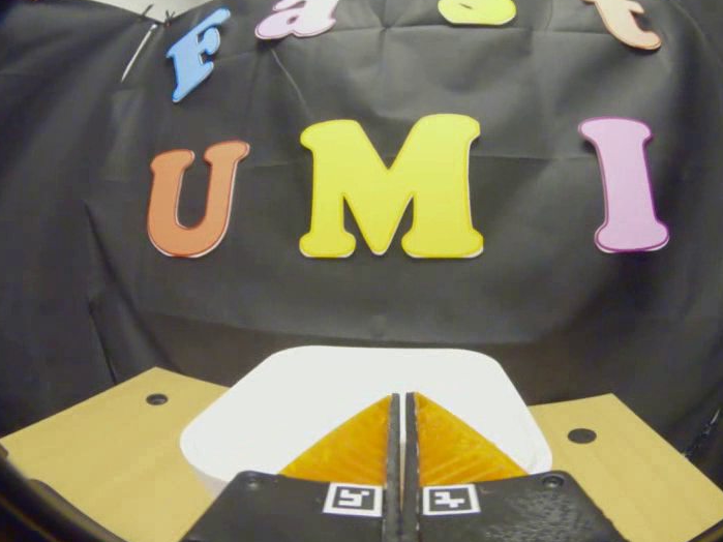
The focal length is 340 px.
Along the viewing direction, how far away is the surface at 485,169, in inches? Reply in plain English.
The depth of the surface at 485,169 is 20.8 inches.
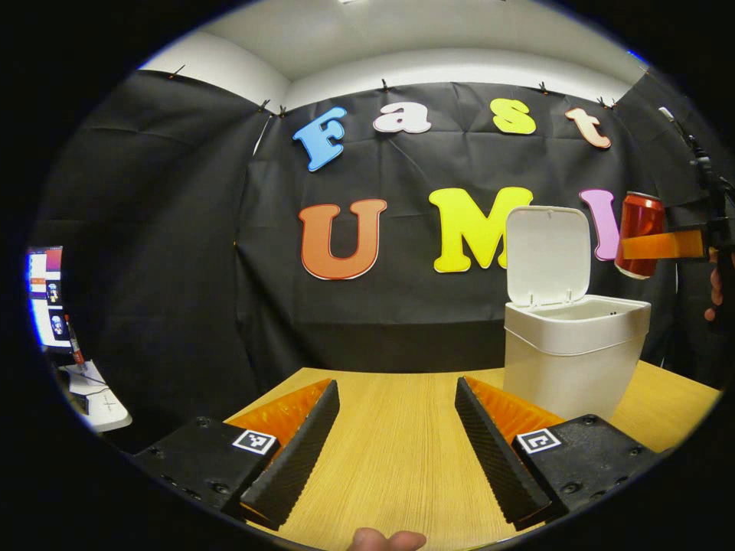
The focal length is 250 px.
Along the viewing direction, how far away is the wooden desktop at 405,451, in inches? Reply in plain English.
The depth of the wooden desktop at 405,451 is 12.1 inches.
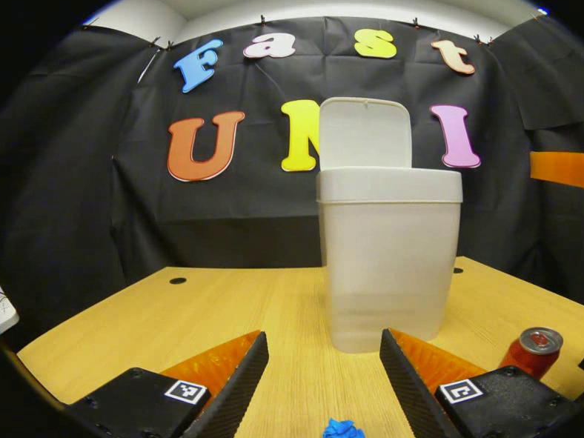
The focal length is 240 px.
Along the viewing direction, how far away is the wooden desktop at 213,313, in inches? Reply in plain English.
The depth of the wooden desktop at 213,313 is 16.7 inches.
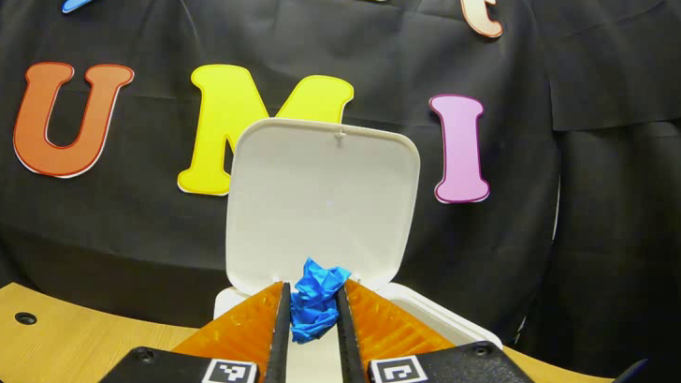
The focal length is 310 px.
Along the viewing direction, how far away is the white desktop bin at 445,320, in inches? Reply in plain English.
The depth of the white desktop bin at 445,320 is 9.0 inches.
